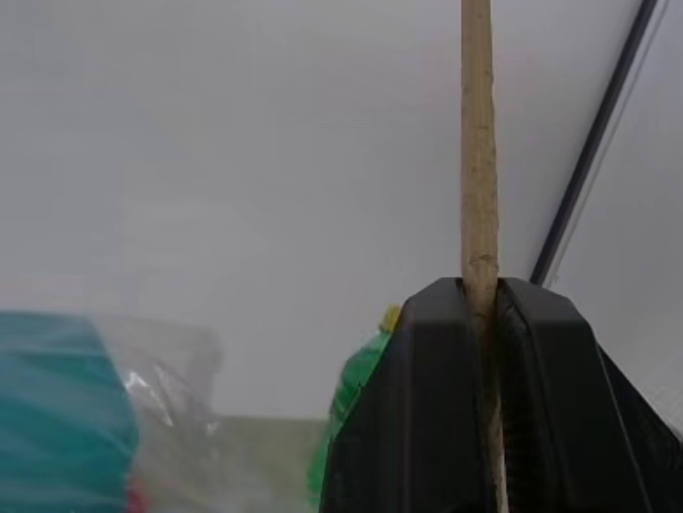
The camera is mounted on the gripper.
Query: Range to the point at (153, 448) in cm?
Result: 43.9 cm
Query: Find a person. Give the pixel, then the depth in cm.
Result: not visible
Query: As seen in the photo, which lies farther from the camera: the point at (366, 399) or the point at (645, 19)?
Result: the point at (645, 19)
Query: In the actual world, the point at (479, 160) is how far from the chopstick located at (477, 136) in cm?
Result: 0.5 cm
